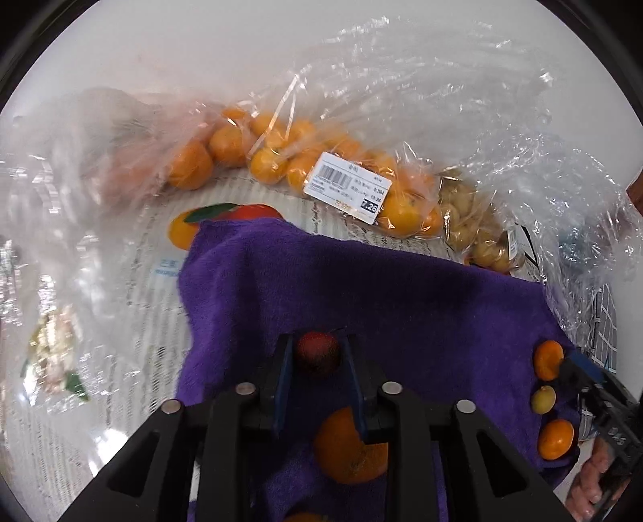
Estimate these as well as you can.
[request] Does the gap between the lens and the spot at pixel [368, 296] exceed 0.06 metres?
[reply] Yep.
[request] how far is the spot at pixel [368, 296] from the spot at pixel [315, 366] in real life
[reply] About 0.052 metres.
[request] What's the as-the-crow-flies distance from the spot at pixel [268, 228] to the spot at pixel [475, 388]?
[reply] About 0.179 metres.
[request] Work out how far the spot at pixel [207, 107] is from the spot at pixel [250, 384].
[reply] About 0.209 metres.
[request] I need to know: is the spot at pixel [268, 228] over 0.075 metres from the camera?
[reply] Yep.
